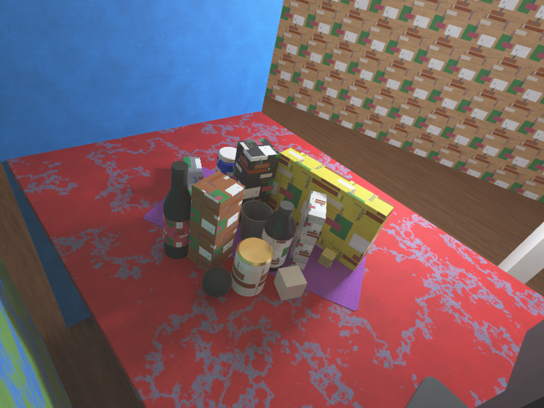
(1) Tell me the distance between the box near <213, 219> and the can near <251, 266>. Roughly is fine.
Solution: approx. 11 centimetres
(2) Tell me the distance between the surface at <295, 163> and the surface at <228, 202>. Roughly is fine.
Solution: approx. 24 centimetres
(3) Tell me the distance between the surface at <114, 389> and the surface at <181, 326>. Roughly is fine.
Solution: approx. 92 centimetres
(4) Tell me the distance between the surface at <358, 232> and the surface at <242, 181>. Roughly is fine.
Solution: approx. 30 centimetres
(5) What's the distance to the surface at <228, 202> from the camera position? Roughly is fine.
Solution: approx. 58 centimetres
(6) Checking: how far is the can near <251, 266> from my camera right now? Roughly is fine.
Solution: approx. 59 centimetres
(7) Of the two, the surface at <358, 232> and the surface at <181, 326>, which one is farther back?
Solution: the surface at <358, 232>
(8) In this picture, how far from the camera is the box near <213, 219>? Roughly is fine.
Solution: approx. 59 centimetres
